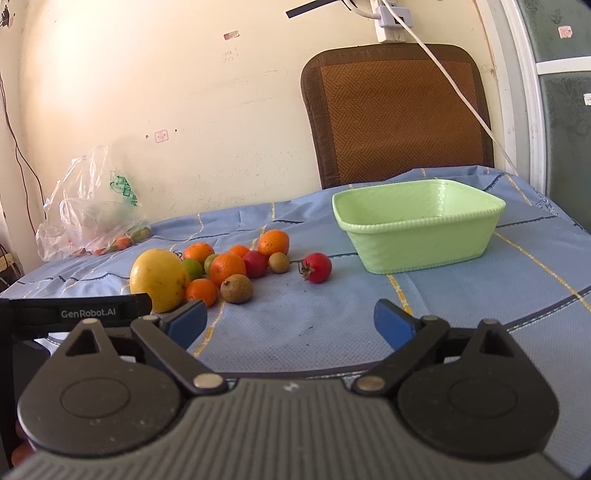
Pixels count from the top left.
farther from camera: point (471, 292) than point (147, 91)?
No.

How far does point (450, 34) sit from point (471, 292), in inches?
Estimated: 21 in.

Estimate the camera's range to point (335, 305). (Unit: inches)
Looks like 8 in.

Which of point (68, 218) or point (331, 459) is the shorter distance from the camera?
Point (331, 459) is nearer the lens.

